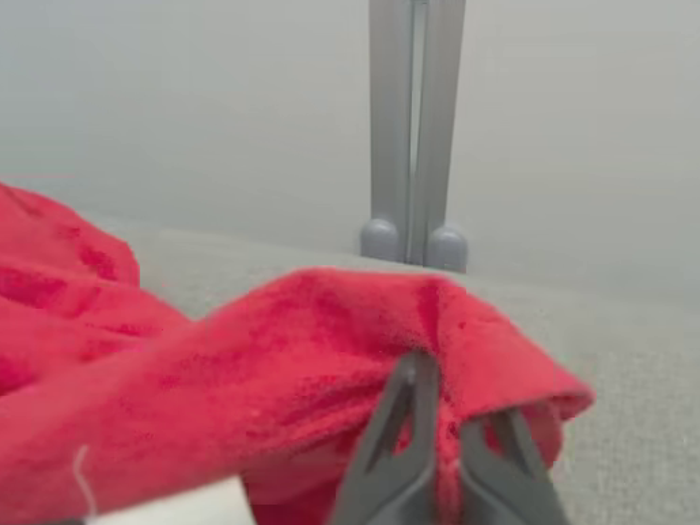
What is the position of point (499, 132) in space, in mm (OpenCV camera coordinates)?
(136, -116, 603)

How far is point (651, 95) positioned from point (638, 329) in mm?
297

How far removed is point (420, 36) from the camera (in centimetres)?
58.6

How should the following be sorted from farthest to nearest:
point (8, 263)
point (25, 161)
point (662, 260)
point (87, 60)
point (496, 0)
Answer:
1. point (25, 161)
2. point (87, 60)
3. point (662, 260)
4. point (496, 0)
5. point (8, 263)

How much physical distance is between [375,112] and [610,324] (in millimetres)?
359

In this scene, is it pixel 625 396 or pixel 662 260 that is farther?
pixel 662 260

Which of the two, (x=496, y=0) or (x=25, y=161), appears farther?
(x=25, y=161)

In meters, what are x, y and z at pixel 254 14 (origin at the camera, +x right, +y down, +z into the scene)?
(-0.080, -0.215, 0.613)

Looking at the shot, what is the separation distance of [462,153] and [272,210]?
20.9 cm

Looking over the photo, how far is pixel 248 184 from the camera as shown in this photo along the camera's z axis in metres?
0.704

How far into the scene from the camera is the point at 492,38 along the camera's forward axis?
56.5 cm

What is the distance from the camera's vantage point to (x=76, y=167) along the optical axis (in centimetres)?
75.5

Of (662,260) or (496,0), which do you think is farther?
(662,260)

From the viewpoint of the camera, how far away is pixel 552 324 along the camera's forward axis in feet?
1.080

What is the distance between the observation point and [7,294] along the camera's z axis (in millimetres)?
246

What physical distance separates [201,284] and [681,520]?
24.6cm

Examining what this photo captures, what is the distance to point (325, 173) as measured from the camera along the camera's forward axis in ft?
2.204

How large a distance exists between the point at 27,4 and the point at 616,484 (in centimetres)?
67.2

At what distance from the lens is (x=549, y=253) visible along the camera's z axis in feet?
2.122

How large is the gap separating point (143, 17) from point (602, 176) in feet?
1.440

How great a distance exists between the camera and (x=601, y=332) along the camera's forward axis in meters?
0.323

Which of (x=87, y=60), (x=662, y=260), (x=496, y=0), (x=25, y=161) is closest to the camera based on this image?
(x=496, y=0)

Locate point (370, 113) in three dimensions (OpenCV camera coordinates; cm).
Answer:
(2.1, -13.5, 62.8)
